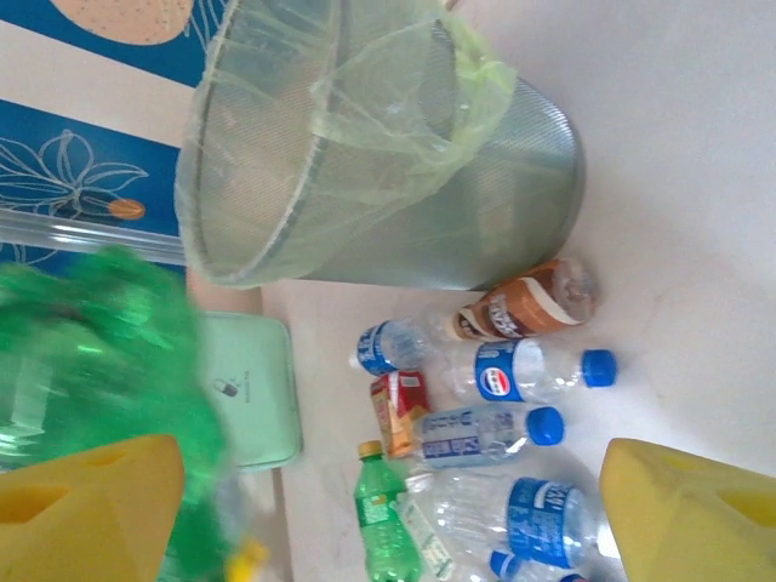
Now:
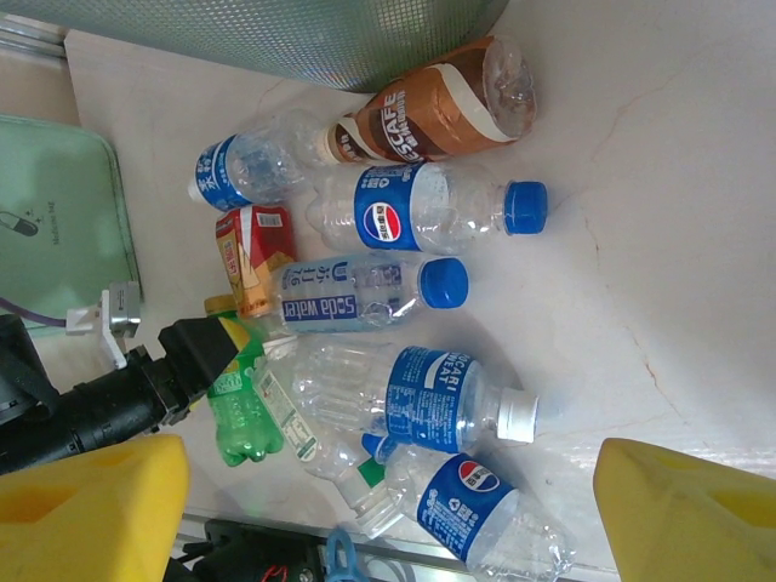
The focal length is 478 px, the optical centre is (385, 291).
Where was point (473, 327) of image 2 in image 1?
[570, 460]
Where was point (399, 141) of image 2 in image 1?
[503, 325]
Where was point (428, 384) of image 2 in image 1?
[538, 505]
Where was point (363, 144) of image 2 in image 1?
[478, 327]
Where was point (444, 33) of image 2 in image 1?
[528, 255]
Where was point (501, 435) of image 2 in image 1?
[603, 552]
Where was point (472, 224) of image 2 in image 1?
[560, 381]
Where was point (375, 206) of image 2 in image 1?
[489, 370]
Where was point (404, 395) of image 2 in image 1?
[520, 514]
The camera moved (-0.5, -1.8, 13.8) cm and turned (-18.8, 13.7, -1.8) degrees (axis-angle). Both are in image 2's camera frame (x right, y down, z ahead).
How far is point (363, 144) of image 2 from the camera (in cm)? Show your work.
In image 1: (478, 327)
Lens distortion: small
With the camera's turn undone = (478, 327) rotated by (18.8, -13.7, 1.8) degrees = (364, 169)
Parallax in y = 169 - 144 = 25 px
Pixels from centre = 169 - 291 = -122 px
Depth = (focal length × move down - pixels from centre × move ahead) / parallax = (478 × (-1.8) - (-122) × 13.8) / 25 = (-860.4 - (-1683.6)) / 25 = 823.2 / 25 = 32.9 cm
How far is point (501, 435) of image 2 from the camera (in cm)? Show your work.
In image 1: (603, 552)
Lens distortion: small
With the camera's turn undone = (603, 552) rotated by (18.8, -13.7, 1.8) degrees = (456, 367)
Parallax in y = 367 - 435 = -68 px
Pixels from centre = 367 - 291 = 76 px
Depth = (focal length × move down - pixels from centre × move ahead) / parallax = (478 × (-1.8) - 76 × 13.8) / (-68) = (-860.4 - 1048.8) / (-68) = -1909.2 / (-68) = 28.1 cm
